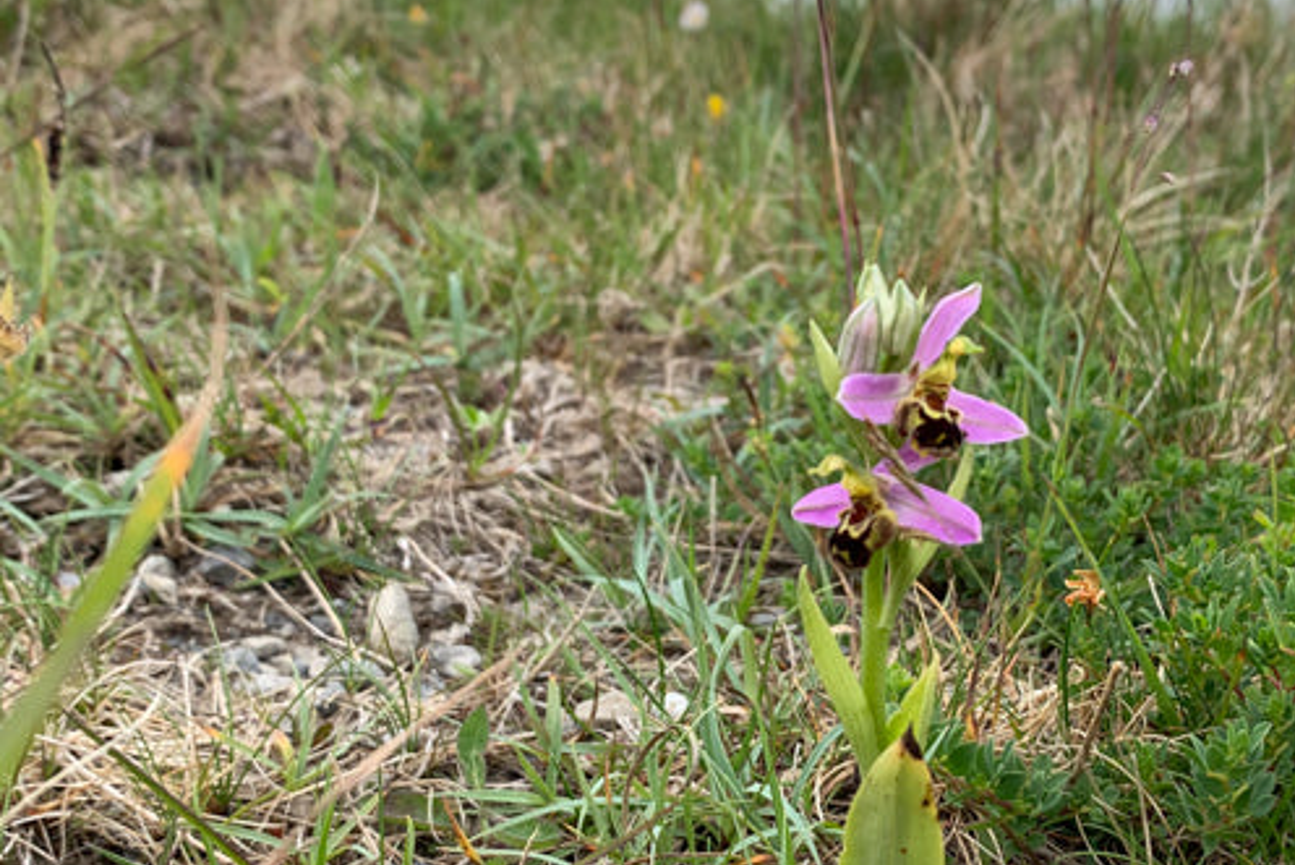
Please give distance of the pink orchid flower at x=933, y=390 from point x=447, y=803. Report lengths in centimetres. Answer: ~11.3 cm.
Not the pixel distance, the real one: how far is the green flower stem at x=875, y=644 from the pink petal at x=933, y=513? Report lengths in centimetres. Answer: ~1.7 cm.
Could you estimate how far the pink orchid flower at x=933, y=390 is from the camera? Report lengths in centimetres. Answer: ~22.2 cm.
